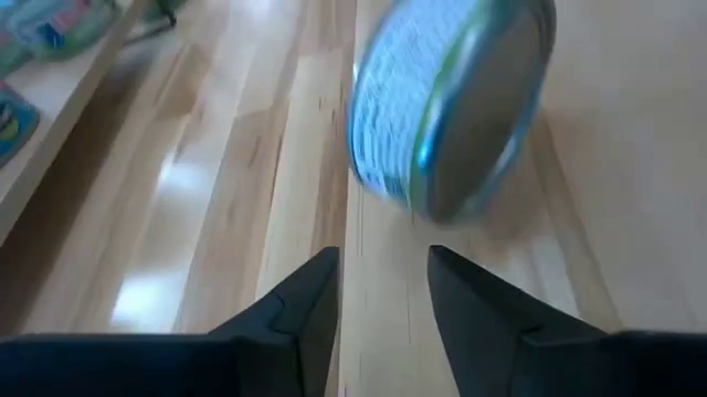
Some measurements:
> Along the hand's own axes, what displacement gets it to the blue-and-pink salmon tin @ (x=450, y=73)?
Right by 1.5 centimetres, up by 5.5 centimetres and forward by 0.5 centimetres.
